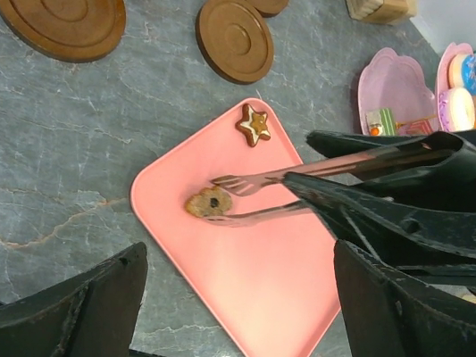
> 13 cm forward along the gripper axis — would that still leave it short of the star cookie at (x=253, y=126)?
Yes.
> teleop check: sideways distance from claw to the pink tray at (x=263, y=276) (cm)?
Estimate: 2.6 cm to the right.
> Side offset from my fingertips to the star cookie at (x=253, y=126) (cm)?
It's 1.4 cm to the right.
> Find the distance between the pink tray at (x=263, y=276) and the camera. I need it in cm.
Estimated at 42.7 cm.
